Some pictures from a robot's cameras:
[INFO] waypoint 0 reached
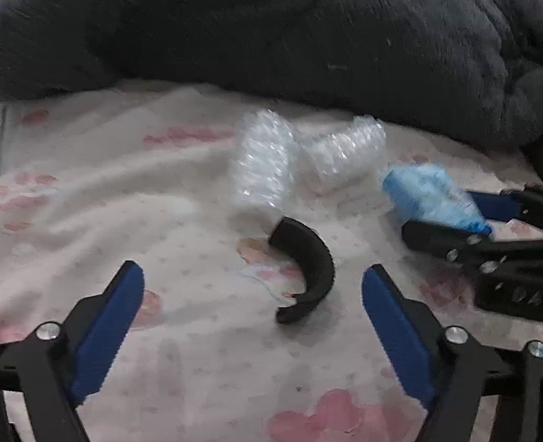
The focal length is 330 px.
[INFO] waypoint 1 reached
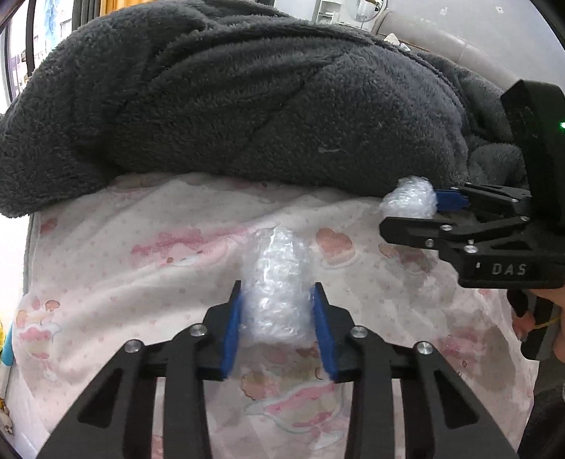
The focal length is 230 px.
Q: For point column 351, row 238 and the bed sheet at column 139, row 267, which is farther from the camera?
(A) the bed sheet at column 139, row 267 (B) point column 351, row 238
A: B
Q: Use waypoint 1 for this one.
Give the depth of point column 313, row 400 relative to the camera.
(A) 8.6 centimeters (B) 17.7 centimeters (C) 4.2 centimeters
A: A
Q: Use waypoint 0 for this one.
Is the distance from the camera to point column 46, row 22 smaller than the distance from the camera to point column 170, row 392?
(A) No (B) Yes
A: A
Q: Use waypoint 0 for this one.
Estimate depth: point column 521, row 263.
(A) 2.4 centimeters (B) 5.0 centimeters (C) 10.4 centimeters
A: C
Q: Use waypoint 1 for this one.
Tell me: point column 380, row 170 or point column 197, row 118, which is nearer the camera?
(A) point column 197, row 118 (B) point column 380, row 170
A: A
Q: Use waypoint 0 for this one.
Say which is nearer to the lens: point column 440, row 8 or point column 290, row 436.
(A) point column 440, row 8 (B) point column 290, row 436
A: B
